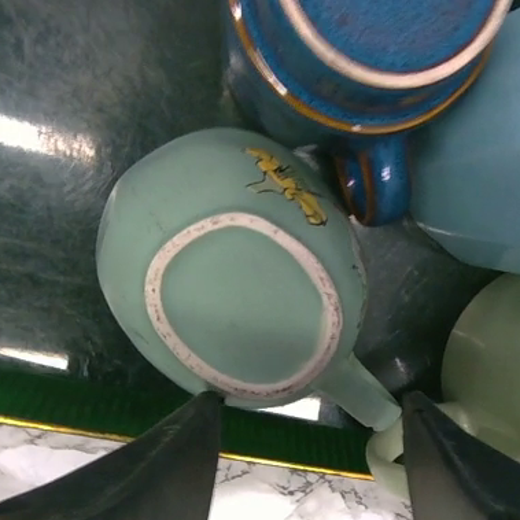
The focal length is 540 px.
To avoid the teal mug seen at [228, 261], the gripper should sidestep right.
Sliding the teal mug seen at [228, 261] over to the dark-blue mug seen at [342, 76] would move it in the image in this vertical direction: up.
For the teal mug seen at [228, 261] to get to the dark-blue mug seen at [342, 76], it must be dragged across the image to the right.
